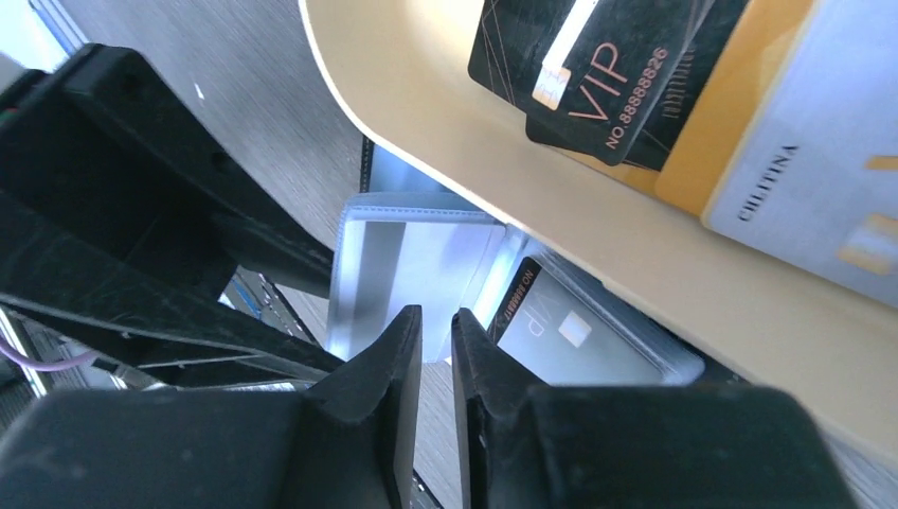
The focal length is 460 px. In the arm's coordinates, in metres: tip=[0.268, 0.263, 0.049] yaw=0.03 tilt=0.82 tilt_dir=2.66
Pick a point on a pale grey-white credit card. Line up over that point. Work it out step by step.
Pale grey-white credit card: at (806, 206)
Spot straight below the gripper: (487, 282)
Offset right in the picture: about 0.081 m
Offset up in the picture: about 0.055 m
Picture right, in the arm's axes = (cos(yaw), sin(yaw)) = (cos(0.03), sin(0.03)) = (1.000, 0.030)
Picture up, in the arm's axes = (-sin(yaw), cos(yaw)) = (-0.030, 1.000)
Move = offset right * picture right + offset up * picture up = 0.081 * (1.000, 0.030) + 0.055 * (-0.030, 1.000) = (0.079, 0.057) m
Goal = tip + move = (0.268, 0.263) + (0.079, 0.057) = (0.347, 0.320) m
Distance to move = sqrt(0.079^2 + 0.057^2) = 0.097 m
Lined up already (within 0.02 m)? 0.097 >= 0.02, so no
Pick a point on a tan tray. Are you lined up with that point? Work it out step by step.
Tan tray: at (800, 334)
Spot straight below the gripper: (487, 282)
Offset right in the picture: about 0.088 m
Offset up in the picture: about 0.034 m, ignoring height (the point only appears below the landing spot because of the viewpoint)
Picture right, in the arm's axes = (cos(yaw), sin(yaw)) = (cos(0.03), sin(0.03)) = (1.000, 0.030)
Picture up, in the arm's axes = (-sin(yaw), cos(yaw)) = (-0.030, 1.000)
Move = offset right * picture right + offset up * picture up = 0.088 * (1.000, 0.030) + 0.034 * (-0.030, 1.000) = (0.087, 0.037) m
Goal = tip + move = (0.268, 0.263) + (0.087, 0.037) = (0.355, 0.300) m
Distance to move = sqrt(0.087^2 + 0.037^2) = 0.095 m
Lined up (within 0.02 m)? 0.095 >= 0.02, so no
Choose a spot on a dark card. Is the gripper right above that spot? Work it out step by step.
Dark card: at (575, 57)
Spot straight below the gripper: (487, 282)
Offset right in the picture: about 0.026 m
Offset up in the picture: about 0.077 m
Picture right, in the arm's axes = (cos(yaw), sin(yaw)) = (cos(0.03), sin(0.03)) = (1.000, 0.030)
Picture up, in the arm's axes = (-sin(yaw), cos(yaw)) = (-0.030, 1.000)
Move = offset right * picture right + offset up * picture up = 0.026 * (1.000, 0.030) + 0.077 * (-0.030, 1.000) = (0.024, 0.078) m
Goal = tip + move = (0.268, 0.263) + (0.024, 0.078) = (0.292, 0.341) m
Distance to move = sqrt(0.024^2 + 0.078^2) = 0.082 m
Lined up (within 0.02 m)? 0.082 >= 0.02, so no
